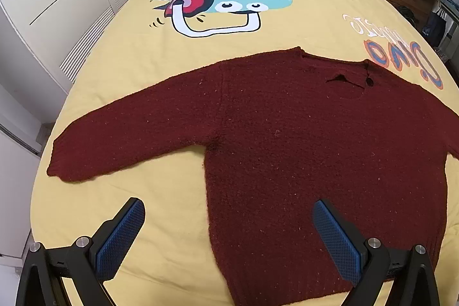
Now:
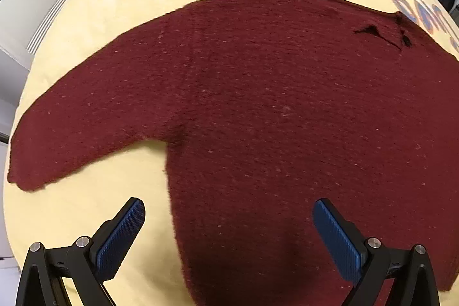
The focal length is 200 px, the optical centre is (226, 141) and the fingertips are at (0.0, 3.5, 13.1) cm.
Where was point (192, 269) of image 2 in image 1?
[219, 241]
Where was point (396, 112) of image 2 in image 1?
[354, 132]
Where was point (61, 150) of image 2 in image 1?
[119, 151]
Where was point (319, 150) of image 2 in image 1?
[297, 155]
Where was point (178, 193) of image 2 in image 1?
[211, 179]
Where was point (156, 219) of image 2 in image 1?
[195, 199]
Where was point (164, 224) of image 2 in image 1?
[201, 204]
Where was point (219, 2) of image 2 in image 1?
[238, 63]
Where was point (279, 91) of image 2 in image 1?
[273, 121]
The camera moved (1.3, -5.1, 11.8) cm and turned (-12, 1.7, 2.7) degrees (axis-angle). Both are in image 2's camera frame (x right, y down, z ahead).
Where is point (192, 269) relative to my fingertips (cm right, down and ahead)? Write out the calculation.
Match in image 1: (219, 241)
Lens distortion: too large to triangulate
Estimated depth: about 14.5 cm
Right of the camera: about -3.0 cm
Down from the camera: about 11.0 cm
From the fingertips = (right, down, depth) - fingertips = (-3.0, 11.0, 14.5) - (0.0, 3.5, 13.1) = (-3.0, 7.5, 1.4) cm
Between the fingers? no
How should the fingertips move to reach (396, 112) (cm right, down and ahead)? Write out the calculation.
Match in image 1: (354, 132)
Lens distortion: too large to triangulate
Estimated depth: about 15.7 cm
Right of the camera: about 18.6 cm
Down from the camera: about -3.2 cm
From the fingertips = (right, down, depth) - fingertips = (18.6, -3.2, 15.7) - (0.0, 3.5, 13.1) = (18.6, -6.7, 2.6) cm
Between the fingers? no
